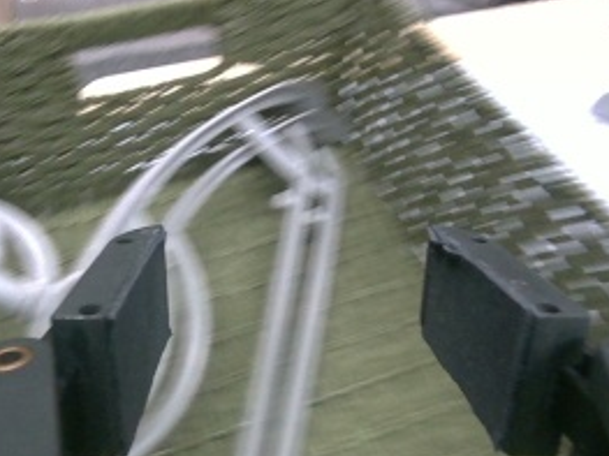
1. The spot at (235, 188) — depth in mm? Just the number.
332
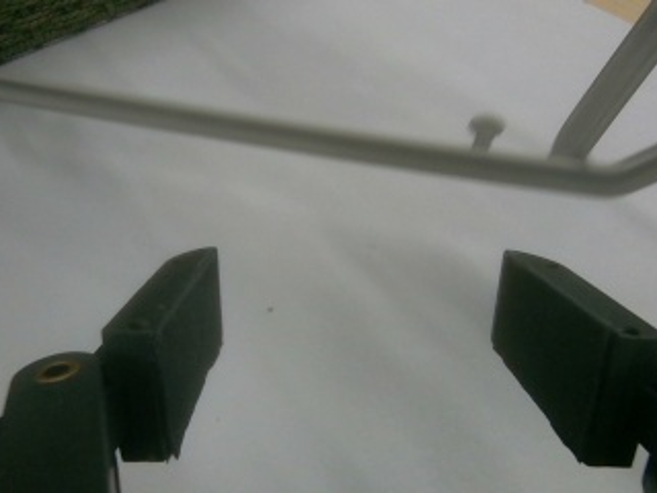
2. The spot at (173, 434) — depth in mm? Just the number.
71
